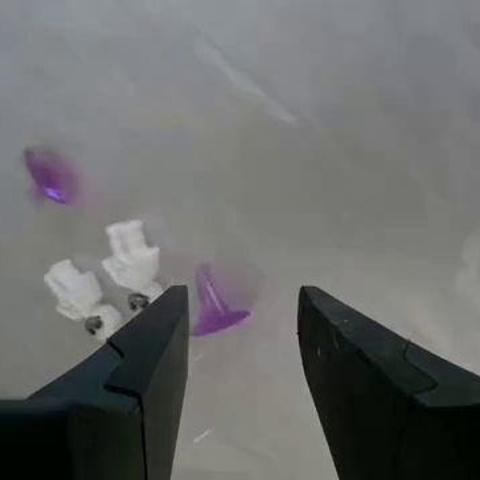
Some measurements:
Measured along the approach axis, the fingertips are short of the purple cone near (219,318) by 0.04 m.
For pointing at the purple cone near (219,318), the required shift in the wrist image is down.
